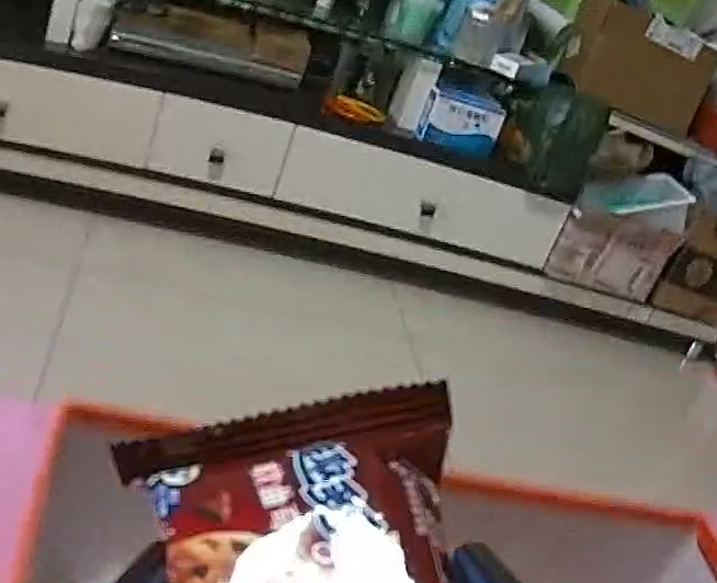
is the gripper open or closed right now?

closed around a packet

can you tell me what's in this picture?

a dark red cookie packet is held over an orange-rimmed box on a tiled floor, with a cluttered cabinet with white drawers behind it.

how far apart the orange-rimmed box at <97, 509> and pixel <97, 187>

1.34 meters

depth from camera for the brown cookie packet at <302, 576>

0.13 meters

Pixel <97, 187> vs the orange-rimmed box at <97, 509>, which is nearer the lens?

The orange-rimmed box at <97, 509>

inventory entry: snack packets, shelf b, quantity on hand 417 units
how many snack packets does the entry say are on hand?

the entry lists 417 units on hand.

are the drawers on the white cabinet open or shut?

all shut

